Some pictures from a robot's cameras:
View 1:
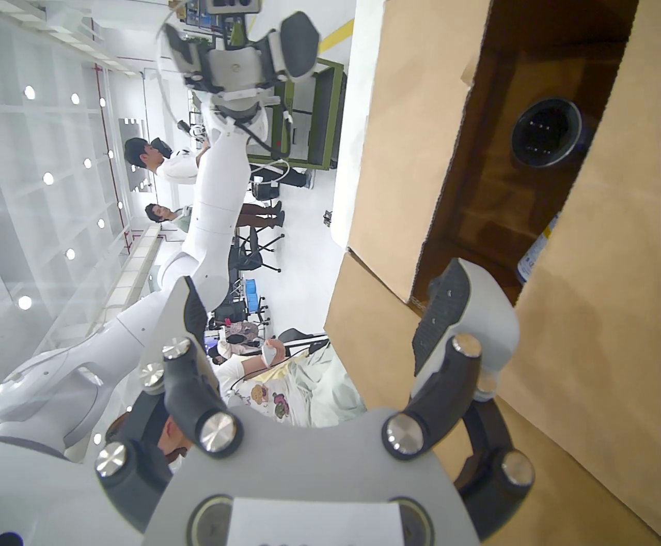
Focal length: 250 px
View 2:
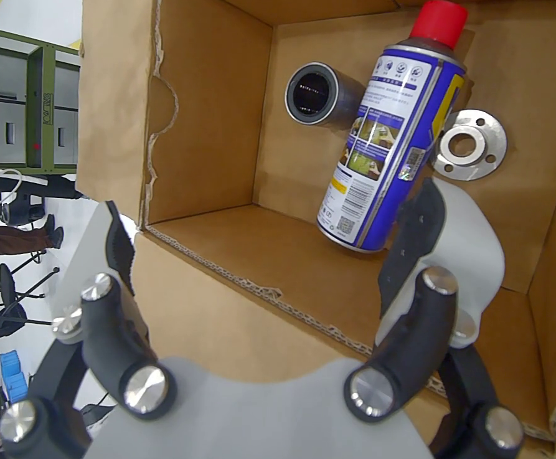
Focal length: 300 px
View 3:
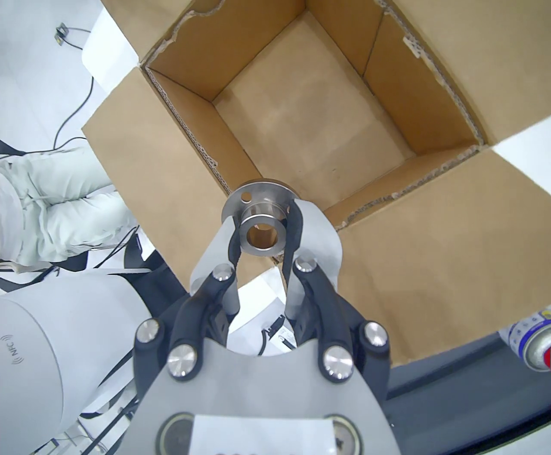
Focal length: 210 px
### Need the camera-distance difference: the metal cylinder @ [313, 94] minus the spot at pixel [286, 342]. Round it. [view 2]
It's 7 centimeters deeper.

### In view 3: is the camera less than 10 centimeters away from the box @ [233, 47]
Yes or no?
No

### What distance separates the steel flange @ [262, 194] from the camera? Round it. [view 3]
Approximately 12 centimeters.

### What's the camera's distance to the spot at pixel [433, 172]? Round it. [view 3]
The spot at pixel [433, 172] sits about 18 centimeters away.

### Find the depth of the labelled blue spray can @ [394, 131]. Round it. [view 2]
Somewhere near 21 centimeters.

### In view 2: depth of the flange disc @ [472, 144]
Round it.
About 23 centimeters.

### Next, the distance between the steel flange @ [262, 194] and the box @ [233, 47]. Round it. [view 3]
That's roughly 30 centimeters.

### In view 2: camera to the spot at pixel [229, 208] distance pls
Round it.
I'd say 35 centimeters.

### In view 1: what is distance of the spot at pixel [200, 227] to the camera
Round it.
Maybe 42 centimeters.

